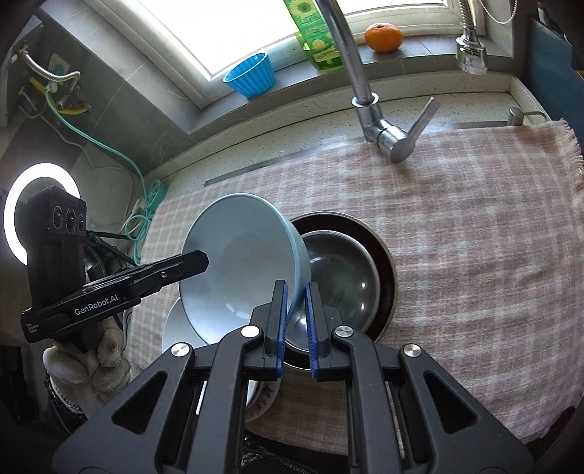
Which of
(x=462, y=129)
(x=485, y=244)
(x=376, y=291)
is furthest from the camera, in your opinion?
(x=462, y=129)

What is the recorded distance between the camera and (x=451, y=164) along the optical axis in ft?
0.76

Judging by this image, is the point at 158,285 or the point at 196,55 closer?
the point at 158,285

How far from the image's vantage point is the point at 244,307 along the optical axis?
0.16 metres

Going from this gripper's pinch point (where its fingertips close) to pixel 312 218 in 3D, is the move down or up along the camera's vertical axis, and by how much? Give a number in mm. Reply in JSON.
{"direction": "up", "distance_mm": 48}

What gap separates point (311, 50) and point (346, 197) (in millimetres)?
285

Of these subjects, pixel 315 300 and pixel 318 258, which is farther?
pixel 318 258

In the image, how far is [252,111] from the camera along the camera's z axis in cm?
44.1

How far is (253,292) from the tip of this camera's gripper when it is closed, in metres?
0.05

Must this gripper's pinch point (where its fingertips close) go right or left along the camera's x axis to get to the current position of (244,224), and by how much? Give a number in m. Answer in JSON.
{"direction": "left", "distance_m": 0.037}

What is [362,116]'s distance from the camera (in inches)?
10.38

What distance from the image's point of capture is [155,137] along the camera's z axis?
0.51 meters

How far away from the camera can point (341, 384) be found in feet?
0.66

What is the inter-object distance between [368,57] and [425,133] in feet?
0.66

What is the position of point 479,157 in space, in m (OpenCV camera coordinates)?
(0.253, -0.099, 0.213)

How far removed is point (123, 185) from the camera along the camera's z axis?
0.63 meters

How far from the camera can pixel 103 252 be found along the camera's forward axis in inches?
24.12

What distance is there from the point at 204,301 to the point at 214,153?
497 mm

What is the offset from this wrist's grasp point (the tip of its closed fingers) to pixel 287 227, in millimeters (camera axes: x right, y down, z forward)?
(-4, -38, -3)

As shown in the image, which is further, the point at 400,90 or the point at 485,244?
the point at 400,90

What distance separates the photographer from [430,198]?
23.2cm

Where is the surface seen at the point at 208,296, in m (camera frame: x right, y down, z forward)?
(-0.069, 0.054, 0.168)

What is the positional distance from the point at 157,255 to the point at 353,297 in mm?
457

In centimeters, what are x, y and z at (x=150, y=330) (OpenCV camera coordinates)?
(-30.7, 21.5, 37.8)

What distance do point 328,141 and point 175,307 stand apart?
0.38m

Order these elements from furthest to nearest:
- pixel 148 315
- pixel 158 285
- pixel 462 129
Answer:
pixel 148 315
pixel 462 129
pixel 158 285

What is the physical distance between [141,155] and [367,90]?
68.5cm
